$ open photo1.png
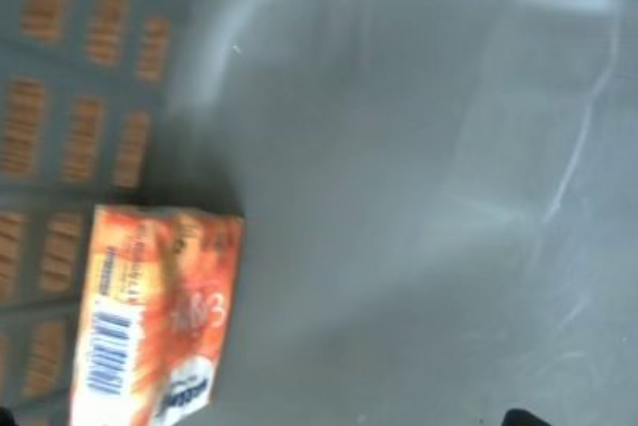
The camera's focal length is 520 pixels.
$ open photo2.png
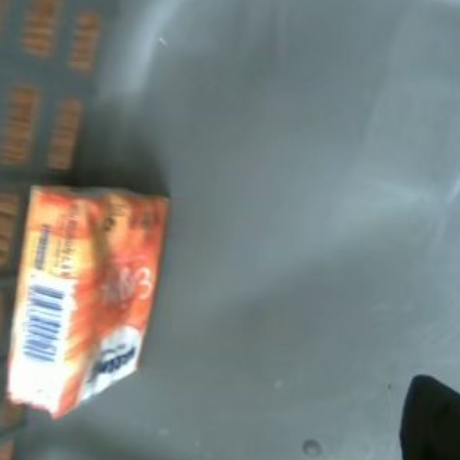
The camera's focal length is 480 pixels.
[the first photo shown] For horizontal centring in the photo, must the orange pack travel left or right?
right
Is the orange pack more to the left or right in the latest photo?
left
